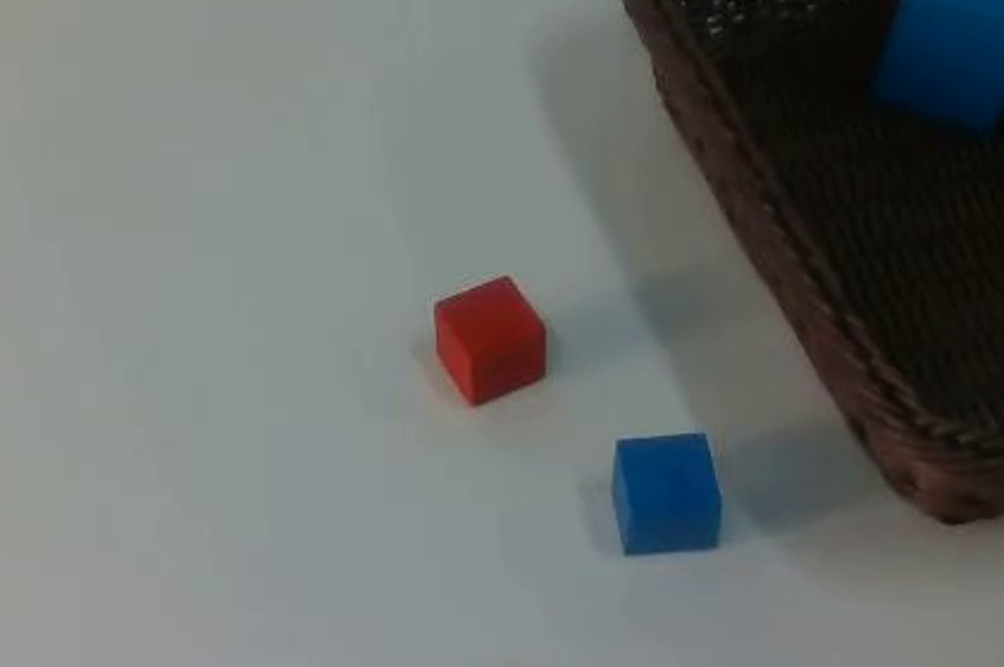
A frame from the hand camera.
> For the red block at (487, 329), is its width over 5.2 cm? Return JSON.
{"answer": false}
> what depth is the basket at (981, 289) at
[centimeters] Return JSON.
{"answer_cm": 52.4}
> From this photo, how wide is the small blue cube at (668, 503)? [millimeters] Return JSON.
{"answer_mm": 32}
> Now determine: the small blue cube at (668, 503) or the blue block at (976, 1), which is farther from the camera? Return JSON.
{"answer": "blue block"}
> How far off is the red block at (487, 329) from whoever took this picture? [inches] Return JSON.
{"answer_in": 19.6}
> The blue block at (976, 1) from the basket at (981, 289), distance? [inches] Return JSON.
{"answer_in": 4.2}
